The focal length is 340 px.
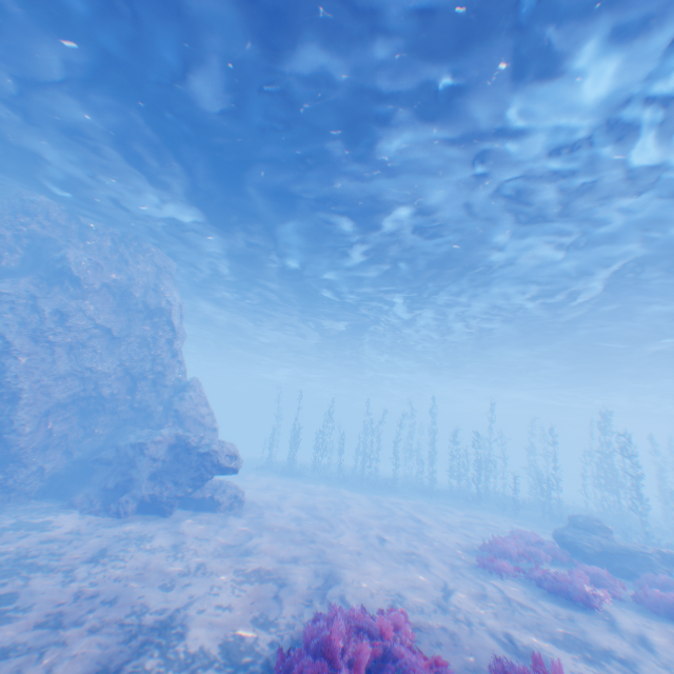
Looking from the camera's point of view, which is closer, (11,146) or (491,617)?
(491,617)

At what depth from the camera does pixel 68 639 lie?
5.53 m

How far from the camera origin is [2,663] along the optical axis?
16.0 ft

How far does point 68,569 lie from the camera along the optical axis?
7875 mm

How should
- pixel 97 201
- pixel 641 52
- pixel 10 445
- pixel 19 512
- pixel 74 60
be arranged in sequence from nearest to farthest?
pixel 641 52
pixel 74 60
pixel 19 512
pixel 10 445
pixel 97 201

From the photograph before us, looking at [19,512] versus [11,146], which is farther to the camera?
[11,146]

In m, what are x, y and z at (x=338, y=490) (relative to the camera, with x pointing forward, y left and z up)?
(24.84, -0.12, -11.30)

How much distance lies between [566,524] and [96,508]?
759 inches

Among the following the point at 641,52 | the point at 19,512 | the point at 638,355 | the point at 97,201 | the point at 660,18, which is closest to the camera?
the point at 660,18

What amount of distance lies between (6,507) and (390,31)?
18592mm

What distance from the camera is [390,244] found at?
16078mm

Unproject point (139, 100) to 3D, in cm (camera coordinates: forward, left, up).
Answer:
(1027, 602, 721)

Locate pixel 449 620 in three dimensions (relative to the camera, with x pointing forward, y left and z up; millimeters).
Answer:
(7637, -2542, -6432)

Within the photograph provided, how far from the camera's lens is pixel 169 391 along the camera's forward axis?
17484 millimetres

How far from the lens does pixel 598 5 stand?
6.92 m

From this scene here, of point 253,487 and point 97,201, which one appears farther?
point 253,487

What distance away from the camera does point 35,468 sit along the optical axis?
13164 mm

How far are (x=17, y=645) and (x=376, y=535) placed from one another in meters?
11.4

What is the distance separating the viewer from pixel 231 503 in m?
15.1

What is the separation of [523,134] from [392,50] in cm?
456

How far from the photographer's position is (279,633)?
6367 millimetres

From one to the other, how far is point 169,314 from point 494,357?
91.9ft

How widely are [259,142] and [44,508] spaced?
14958mm
